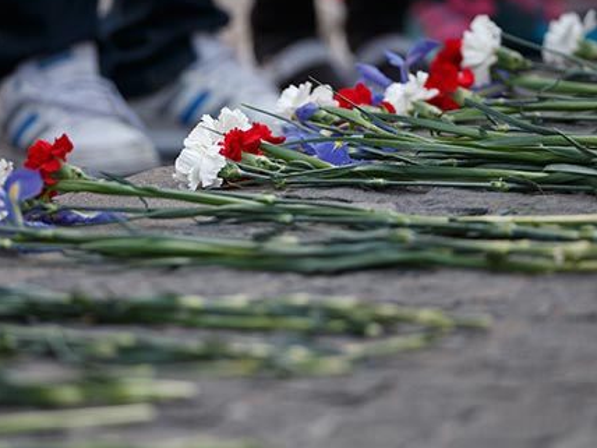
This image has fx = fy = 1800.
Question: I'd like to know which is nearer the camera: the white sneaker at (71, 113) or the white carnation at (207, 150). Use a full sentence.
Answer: Between the white sneaker at (71, 113) and the white carnation at (207, 150), the lens is nearest to the white carnation.

